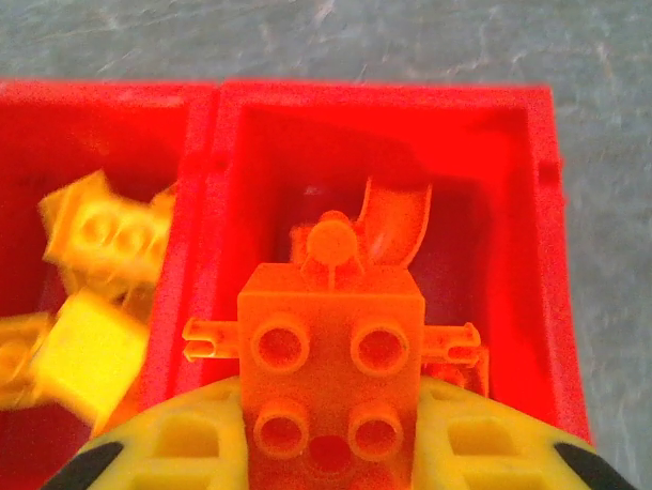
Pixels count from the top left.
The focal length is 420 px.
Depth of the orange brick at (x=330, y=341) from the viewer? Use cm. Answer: 7.1 cm
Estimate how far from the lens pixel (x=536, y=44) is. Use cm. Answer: 24.1 cm
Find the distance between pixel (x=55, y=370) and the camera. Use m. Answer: 0.151 m
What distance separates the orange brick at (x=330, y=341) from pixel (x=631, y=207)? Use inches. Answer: 8.3 in
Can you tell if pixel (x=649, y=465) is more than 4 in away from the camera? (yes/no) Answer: Yes
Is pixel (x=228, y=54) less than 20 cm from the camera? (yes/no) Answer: No
